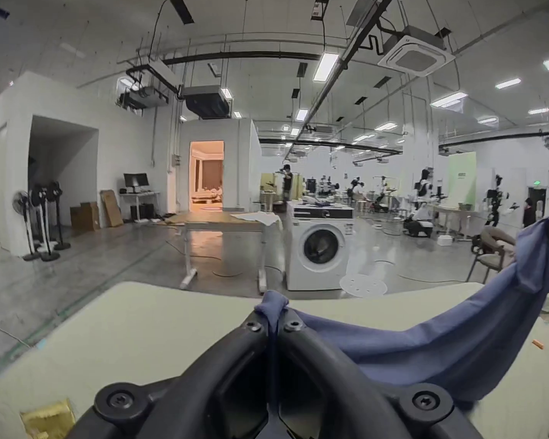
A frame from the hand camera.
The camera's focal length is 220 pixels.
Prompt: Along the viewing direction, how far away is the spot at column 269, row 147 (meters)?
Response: About 8.428m.

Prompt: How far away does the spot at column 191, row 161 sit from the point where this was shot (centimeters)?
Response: 665.0cm, roughly.

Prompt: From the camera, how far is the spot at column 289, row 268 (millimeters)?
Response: 2052mm.

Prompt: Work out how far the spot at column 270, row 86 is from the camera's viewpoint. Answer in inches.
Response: The camera is 313.6in from the spot at column 270, row 86.

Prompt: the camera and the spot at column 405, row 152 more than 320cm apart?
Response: Yep.

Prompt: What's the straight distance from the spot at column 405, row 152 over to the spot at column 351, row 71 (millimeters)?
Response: Somewhere around 3493mm.

